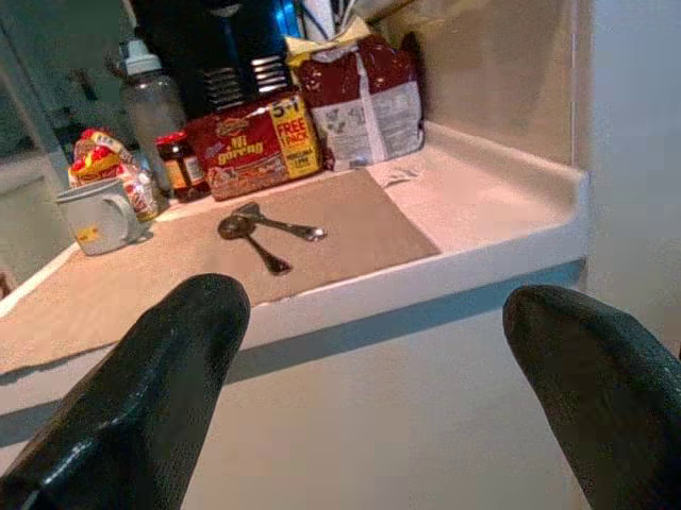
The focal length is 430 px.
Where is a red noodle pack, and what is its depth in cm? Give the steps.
Pixel: (249, 142)
Edges: (204, 166), (315, 126)
Apparent size = sqrt((315 - 204)^2 + (166 - 126)^2) = 118 px
Physical size: about 17.6 cm
Depth = focal length * physical size / apparent size = 430 * 17.6 / 118 = 64.1 cm
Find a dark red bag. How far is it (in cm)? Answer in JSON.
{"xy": [363, 100], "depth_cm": 61.2}
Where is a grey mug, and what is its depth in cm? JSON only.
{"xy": [96, 217], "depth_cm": 53.9}
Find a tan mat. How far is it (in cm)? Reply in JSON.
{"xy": [356, 234], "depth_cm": 41.8}
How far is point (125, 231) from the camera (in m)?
0.560
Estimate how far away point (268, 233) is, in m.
0.481
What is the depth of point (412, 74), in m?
0.609
